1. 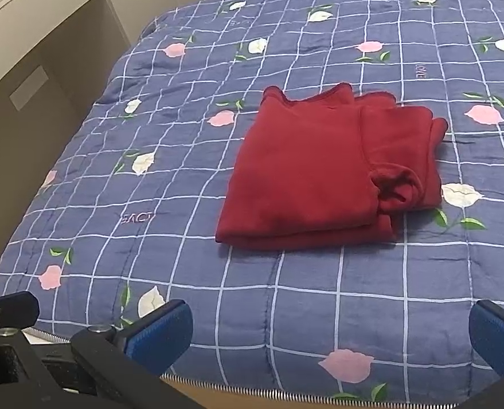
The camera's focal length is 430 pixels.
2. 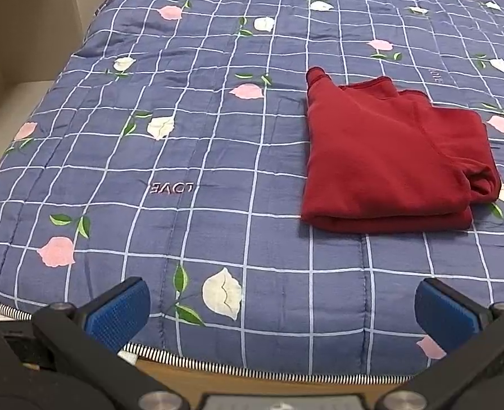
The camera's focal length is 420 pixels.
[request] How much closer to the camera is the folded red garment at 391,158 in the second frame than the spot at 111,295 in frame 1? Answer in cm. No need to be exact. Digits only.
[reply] 7
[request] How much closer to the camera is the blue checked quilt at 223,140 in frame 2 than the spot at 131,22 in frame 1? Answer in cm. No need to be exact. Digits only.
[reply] 109
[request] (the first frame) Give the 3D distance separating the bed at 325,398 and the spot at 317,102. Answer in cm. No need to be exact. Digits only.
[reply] 42
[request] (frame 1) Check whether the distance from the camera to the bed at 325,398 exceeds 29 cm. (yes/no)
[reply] yes
